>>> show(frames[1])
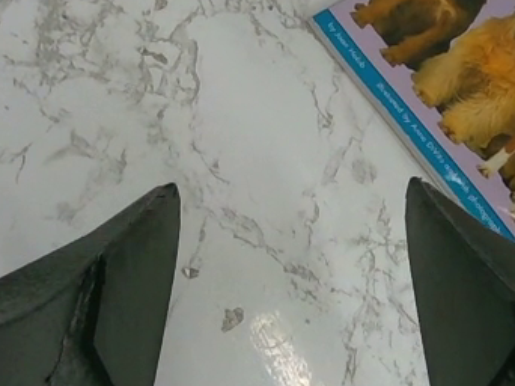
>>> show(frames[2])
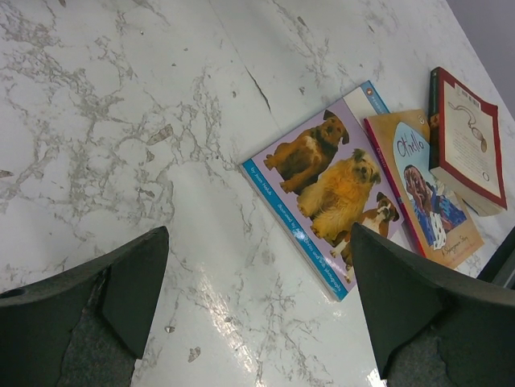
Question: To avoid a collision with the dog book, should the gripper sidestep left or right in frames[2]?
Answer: left

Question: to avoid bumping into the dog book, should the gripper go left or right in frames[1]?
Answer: left

